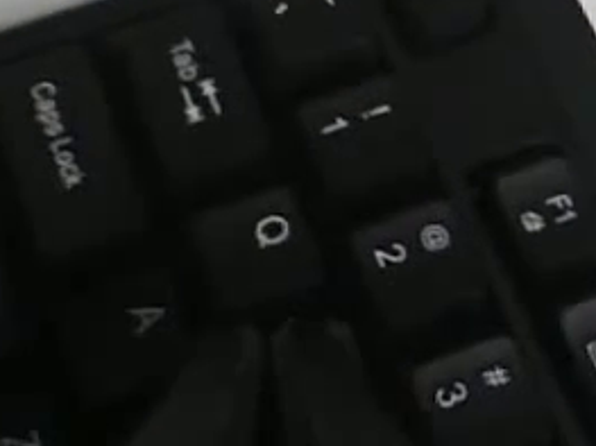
Question: Tell me if the spot at pixel 164,431 is beyond 5.8 cm from the camera. Reply YES or NO.
Answer: YES

Question: Along the viewing direction, how far away is the letter keys @ 273,229, in cm?
Answer: 14.5

Question: Are the camera and the spot at pixel 529,422 separated by more than 20 cm? Reply YES or NO.
Answer: NO

Question: How far is the spot at pixel 574,397 from me, looking through this camera, in cm?
Answer: 14.3

Question: Please give distance of the spot at pixel 48,417 from the letter keys @ 273,229. In cm, please.
Answer: 3.6

Question: What distance separates the spot at pixel 556,417 from the camera, in cm?
Answer: 14.2

Question: What's the distance from my viewpoint to the spot at pixel 581,399, in cm?
Answer: 14.3

Question: How much distance lies between the spot at pixel 581,399 and the spot at pixel 556,417, point to point, in cm?
Answer: 0.4

